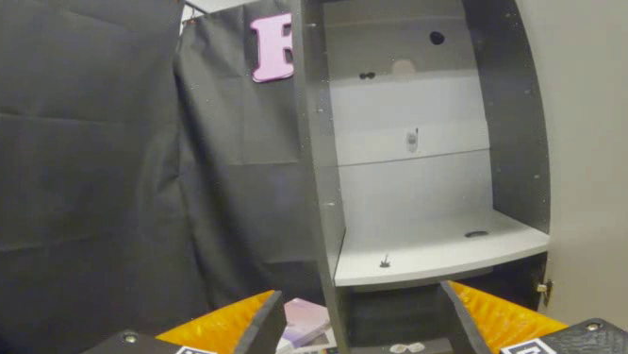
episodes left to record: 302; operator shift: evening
- what is distance of point (x=353, y=142) to the camera
Measure in millimetres. Just the number.
= 648
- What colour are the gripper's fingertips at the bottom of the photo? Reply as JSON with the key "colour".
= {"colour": "orange"}
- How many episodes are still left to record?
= 302 episodes
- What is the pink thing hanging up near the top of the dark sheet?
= It is a pink decoration that looks like a capital letter.
- what depth is the dark cabinet at (x=407, y=119) at
Measure in millimetres. Just the number.
= 621
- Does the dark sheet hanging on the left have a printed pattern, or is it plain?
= It is plain, with only some creases and folds showing.
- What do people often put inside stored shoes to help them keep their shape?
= Shoe trees or crumpled paper
